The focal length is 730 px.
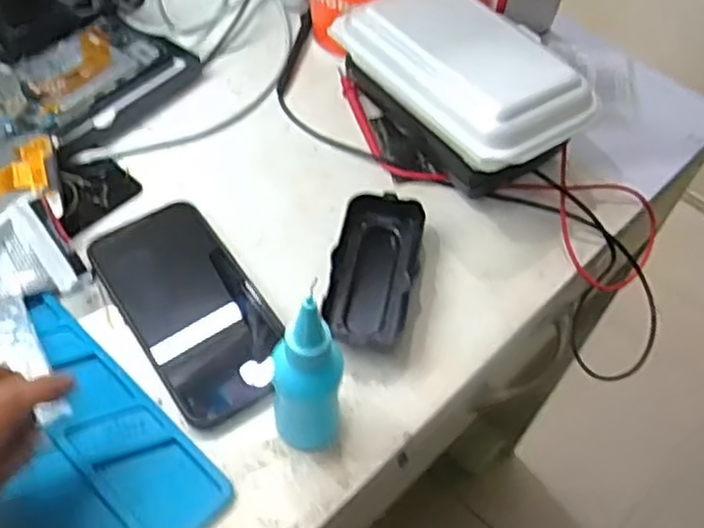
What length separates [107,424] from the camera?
0.396 metres

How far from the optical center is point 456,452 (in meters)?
1.121

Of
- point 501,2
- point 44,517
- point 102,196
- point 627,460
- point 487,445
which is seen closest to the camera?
point 44,517

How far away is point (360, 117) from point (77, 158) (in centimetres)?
20.6

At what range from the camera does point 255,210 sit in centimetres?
49.3

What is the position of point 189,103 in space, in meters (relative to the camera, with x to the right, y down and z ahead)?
(-0.123, -0.122, 0.551)

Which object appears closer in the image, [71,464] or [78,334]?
[71,464]

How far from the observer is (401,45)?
0.483 metres

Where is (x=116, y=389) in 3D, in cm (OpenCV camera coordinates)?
(-13.1, 7.0, 40.7)

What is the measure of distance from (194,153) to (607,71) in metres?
0.348

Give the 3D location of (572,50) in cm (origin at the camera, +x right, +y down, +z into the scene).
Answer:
(19.4, -18.8, 63.2)

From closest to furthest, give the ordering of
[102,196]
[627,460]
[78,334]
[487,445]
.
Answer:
1. [78,334]
2. [102,196]
3. [487,445]
4. [627,460]

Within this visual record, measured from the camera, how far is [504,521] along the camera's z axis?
1.104 m

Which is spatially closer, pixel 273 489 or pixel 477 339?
pixel 273 489

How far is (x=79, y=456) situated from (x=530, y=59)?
0.366 metres

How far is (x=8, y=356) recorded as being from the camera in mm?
396

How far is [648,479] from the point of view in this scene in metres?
1.253

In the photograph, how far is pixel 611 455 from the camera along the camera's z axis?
1.262 metres

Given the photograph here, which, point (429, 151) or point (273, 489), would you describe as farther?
point (429, 151)

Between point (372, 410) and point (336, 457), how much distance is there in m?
0.034

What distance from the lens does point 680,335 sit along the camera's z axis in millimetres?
1594

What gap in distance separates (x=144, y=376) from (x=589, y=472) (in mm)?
1042

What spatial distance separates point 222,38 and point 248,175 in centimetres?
15.2
